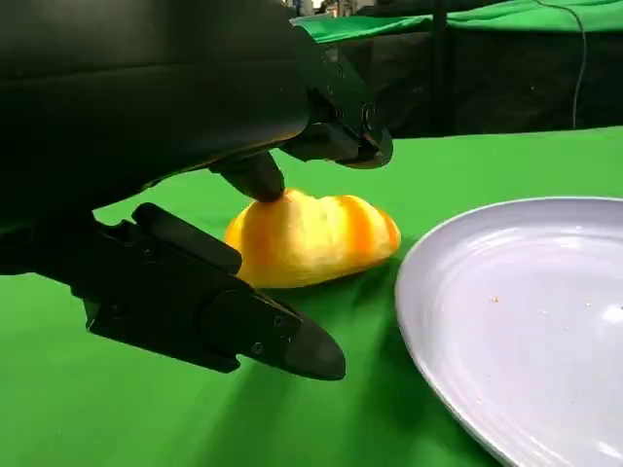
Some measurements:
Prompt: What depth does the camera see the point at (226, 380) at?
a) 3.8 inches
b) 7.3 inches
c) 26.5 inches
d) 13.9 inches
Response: b)

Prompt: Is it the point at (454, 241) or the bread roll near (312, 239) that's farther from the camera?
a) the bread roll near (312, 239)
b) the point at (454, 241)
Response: b)

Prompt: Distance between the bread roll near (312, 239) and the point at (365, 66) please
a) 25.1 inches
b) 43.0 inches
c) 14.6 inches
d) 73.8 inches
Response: a)

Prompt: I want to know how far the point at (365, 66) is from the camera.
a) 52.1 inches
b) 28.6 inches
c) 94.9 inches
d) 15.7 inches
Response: b)

